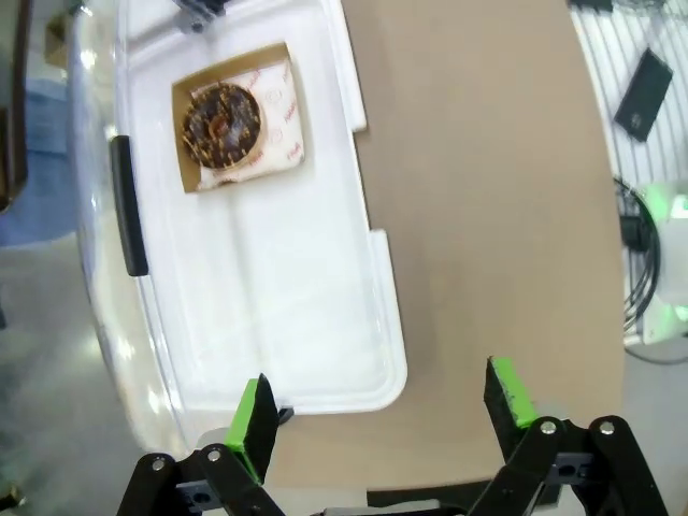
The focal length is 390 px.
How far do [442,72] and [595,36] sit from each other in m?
0.32

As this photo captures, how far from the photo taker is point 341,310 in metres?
0.40

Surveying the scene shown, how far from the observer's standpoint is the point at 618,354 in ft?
1.16

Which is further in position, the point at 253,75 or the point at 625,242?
the point at 625,242

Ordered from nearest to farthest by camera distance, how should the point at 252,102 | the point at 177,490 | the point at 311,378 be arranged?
the point at 177,490
the point at 252,102
the point at 311,378

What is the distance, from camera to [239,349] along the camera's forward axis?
0.43m

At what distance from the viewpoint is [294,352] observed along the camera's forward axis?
0.41 meters

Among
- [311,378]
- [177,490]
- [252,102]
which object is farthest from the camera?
[311,378]

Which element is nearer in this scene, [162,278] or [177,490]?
[177,490]

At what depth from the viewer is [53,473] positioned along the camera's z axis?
1.58m

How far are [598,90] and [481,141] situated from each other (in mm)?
281

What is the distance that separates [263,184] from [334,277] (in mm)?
123

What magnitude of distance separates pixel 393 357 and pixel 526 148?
247mm

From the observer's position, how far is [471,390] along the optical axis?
0.39 metres

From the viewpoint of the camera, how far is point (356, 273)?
392mm

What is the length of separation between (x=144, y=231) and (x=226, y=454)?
0.42 metres

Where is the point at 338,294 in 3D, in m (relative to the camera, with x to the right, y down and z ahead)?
(-0.005, 0.031, 0.398)

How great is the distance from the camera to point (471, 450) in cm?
39.9

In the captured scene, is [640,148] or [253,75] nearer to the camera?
[253,75]

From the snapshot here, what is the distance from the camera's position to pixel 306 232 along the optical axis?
15.62 inches

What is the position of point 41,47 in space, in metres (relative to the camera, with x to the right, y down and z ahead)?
(-1.311, -0.937, 1.124)

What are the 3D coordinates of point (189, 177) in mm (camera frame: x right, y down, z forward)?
(-164, -92, 389)

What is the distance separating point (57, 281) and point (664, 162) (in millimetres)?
2182
